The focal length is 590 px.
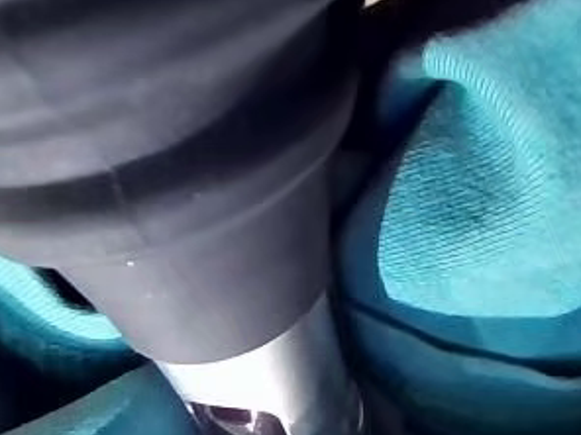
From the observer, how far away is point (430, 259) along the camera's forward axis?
7.2cm

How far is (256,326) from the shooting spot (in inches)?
2.62

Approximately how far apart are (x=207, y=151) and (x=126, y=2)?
0.016 m

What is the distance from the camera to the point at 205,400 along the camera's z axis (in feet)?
0.243

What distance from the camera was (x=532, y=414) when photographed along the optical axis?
3.30 inches

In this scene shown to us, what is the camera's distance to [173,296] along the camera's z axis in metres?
0.065

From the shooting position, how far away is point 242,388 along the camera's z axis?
0.237ft

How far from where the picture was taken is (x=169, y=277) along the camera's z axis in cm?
6.4

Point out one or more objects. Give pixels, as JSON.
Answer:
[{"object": "teal folds", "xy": [572, 196]}]

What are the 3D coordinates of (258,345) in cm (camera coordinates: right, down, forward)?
(-0.4, 1.5, 6.8)

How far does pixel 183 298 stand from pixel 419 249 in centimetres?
2.9

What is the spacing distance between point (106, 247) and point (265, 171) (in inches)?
0.70

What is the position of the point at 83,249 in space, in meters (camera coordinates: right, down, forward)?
(-0.021, 0.003, 0.062)

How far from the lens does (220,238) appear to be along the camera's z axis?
6.3 centimetres

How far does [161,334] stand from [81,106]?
2.6cm
